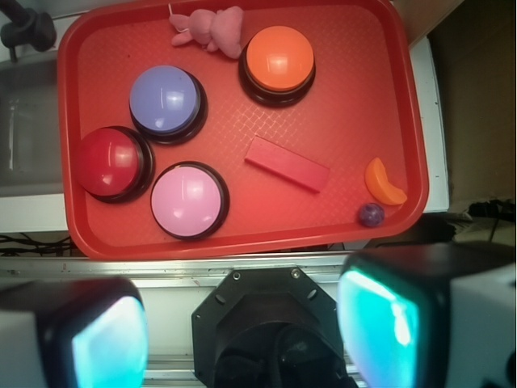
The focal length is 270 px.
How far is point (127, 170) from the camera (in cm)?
27.9
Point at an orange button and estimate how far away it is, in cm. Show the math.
Location: (279, 58)
Edge pixels: (245, 59), (313, 59)
Span in the image = 313 − 245 = 68 px
Actual span ≈ 7.0 cm
Depth = focal length × actual span / span in the image = 270 × 7.0 / 68 = 27.8 cm
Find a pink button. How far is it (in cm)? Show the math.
Location: (187, 200)
Edge pixels: (150, 200), (229, 200)
Span in the image = 229 − 150 = 79 px
Actual span ≈ 8.2 cm
Depth = focal length × actual span / span in the image = 270 × 8.2 / 79 = 28.0 cm
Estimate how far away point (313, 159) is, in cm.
30.3
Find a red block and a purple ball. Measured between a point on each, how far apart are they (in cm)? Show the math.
Red block: pixel (288, 164), depth ≈ 28.9 cm
Purple ball: pixel (371, 215), depth ≈ 29.2 cm
Gap across the image ≈ 10.8 cm
Depth gap = 29.2 − 28.9 = 0.3 cm
Straight-line distance = √(gap across the image² + depth gap²) = √(10.8² + 0.3²) = 10.8 cm
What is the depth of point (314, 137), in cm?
30.4
